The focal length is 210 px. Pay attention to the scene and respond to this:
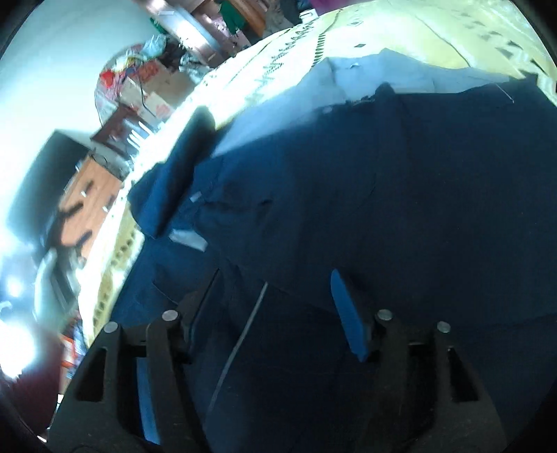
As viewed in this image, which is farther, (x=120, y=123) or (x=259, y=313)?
(x=120, y=123)

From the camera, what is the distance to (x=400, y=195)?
118mm

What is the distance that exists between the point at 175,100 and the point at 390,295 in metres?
1.61

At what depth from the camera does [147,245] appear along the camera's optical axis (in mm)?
275

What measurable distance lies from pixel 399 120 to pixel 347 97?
3.50 inches

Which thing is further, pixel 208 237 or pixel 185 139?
pixel 185 139

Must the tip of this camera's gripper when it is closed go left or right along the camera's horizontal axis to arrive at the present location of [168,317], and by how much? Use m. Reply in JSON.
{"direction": "left", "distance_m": 0.043}

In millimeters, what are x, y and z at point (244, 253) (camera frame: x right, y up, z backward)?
(-24, -23, -163)

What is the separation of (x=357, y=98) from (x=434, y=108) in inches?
3.48

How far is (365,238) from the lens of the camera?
120 millimetres

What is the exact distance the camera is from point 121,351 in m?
0.05

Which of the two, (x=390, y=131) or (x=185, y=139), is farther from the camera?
(x=185, y=139)

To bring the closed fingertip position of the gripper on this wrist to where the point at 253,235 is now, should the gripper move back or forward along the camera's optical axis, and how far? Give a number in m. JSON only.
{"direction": "forward", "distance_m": 0.038}

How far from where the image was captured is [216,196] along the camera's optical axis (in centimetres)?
21.6

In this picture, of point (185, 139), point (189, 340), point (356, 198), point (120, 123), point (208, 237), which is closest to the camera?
point (189, 340)

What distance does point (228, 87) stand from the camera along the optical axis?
497 millimetres

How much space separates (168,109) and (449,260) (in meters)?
1.59

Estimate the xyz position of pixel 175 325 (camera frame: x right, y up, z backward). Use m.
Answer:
(-0.038, -0.038, -0.068)

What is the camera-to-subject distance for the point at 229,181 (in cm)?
21.8

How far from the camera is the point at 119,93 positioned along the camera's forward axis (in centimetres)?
103.4

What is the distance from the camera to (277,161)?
193mm

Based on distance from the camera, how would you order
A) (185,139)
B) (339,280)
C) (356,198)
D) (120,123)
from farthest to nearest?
(120,123), (185,139), (356,198), (339,280)

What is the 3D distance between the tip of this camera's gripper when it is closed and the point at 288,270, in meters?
0.01

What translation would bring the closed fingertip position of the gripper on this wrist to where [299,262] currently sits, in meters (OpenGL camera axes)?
(0.014, 0.011, -0.008)

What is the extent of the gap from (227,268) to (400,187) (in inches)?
5.57

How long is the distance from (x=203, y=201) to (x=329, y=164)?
142 millimetres

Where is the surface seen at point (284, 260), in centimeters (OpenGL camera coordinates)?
(0.6, -2.4, -14.3)
